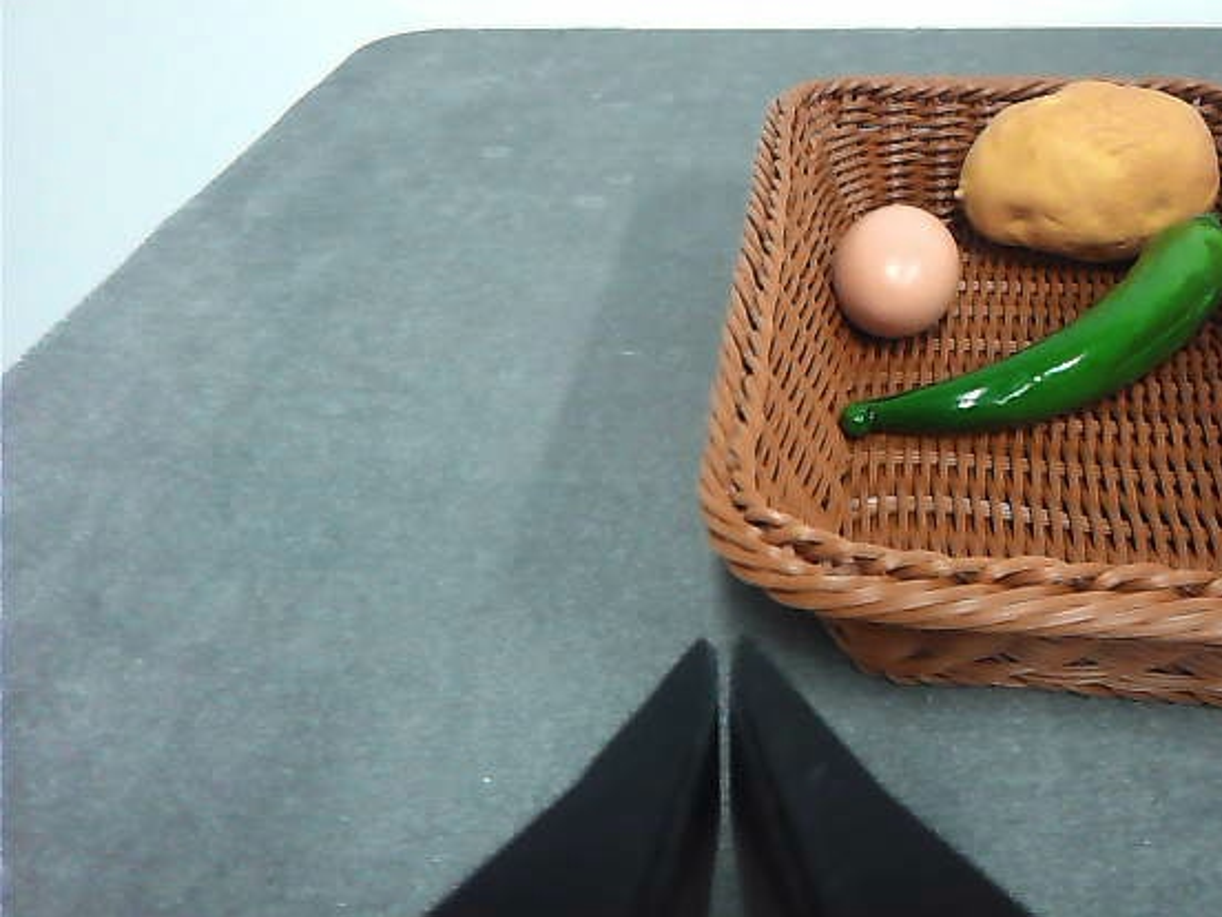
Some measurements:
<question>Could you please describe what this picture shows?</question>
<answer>A brown wicker basket holding a potato, a round pale pinkish object and a long green pepper sits on a gray surface, with the black tips of a gripper in front of it.</answer>
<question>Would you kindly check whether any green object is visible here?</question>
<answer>Yes, there is.</answer>
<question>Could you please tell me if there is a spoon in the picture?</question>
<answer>No, there is no spoon in view.</answer>
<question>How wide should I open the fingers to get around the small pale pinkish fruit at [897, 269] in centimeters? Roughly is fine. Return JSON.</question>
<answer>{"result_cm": 4}</answer>
